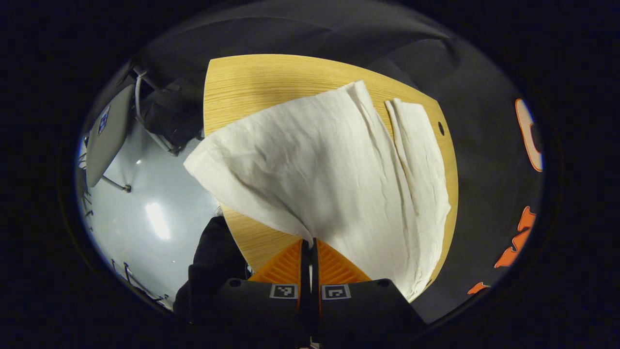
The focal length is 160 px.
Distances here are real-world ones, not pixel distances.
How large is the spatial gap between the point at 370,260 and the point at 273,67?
1.191 feet

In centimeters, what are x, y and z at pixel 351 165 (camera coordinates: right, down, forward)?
(5.4, -1.7, 19.2)

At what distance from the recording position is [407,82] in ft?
1.490

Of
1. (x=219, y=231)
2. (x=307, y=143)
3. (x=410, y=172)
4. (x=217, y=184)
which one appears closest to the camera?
(x=217, y=184)

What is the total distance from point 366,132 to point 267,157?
14.9 centimetres

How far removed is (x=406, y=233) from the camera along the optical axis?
24.6cm

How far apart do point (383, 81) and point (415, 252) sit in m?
0.475

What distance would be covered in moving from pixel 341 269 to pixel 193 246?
1.041 metres

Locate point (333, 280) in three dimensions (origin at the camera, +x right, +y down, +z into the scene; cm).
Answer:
(1.5, 7.5, 7.8)

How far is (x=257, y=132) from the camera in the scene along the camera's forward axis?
14.3cm

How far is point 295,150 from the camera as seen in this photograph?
16.2 centimetres

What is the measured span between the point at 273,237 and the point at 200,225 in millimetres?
866

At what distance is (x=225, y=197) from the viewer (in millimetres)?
129

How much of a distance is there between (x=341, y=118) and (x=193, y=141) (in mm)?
908

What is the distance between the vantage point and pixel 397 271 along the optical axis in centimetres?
23.6

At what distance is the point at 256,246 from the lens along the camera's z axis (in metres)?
0.143

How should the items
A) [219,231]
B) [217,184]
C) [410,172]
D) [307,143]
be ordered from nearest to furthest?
1. [217,184]
2. [307,143]
3. [410,172]
4. [219,231]

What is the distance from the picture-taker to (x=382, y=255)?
214mm

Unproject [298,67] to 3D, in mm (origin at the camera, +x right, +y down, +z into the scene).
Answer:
(-17, -187, 177)

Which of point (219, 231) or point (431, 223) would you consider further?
point (219, 231)

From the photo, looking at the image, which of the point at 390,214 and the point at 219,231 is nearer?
the point at 390,214

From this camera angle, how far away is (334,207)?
7.03 inches
